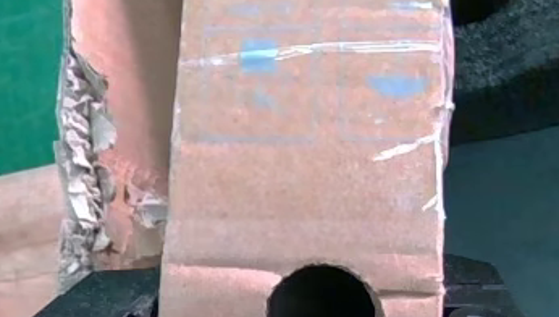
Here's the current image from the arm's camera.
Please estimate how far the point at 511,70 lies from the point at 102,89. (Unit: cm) 20.6 centimeters
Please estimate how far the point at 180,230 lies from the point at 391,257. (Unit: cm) 4.0 centimeters
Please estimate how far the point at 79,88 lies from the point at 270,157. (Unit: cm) 12.4 centimeters
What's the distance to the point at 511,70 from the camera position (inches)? 13.8 inches
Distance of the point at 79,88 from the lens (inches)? 9.4 inches
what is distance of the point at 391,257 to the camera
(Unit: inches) 5.1 inches
